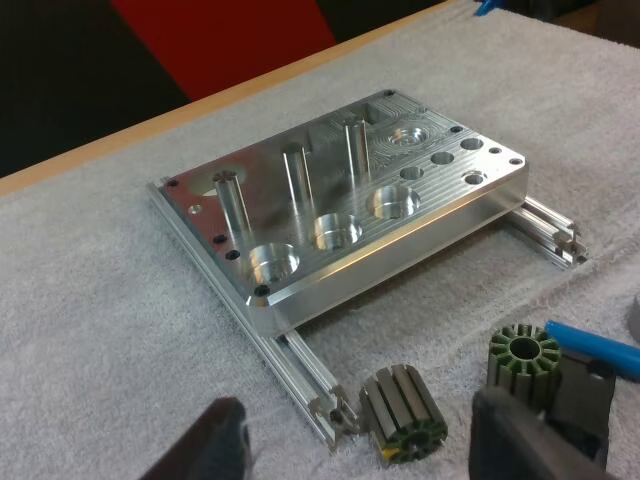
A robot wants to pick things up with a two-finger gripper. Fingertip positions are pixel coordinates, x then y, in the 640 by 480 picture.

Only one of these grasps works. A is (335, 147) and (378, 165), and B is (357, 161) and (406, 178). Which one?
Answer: A

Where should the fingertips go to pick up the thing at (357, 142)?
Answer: [[333, 158], [381, 153]]

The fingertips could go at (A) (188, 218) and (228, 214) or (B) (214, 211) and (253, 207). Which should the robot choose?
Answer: B

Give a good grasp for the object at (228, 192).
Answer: [[208, 219], [259, 205]]

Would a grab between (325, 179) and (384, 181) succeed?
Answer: No

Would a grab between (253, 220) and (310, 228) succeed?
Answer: No

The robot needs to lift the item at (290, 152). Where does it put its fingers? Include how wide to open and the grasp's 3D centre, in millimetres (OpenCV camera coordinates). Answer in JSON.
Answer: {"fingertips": [[275, 187], [323, 178]], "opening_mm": 37, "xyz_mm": [-26, -52, 462]}

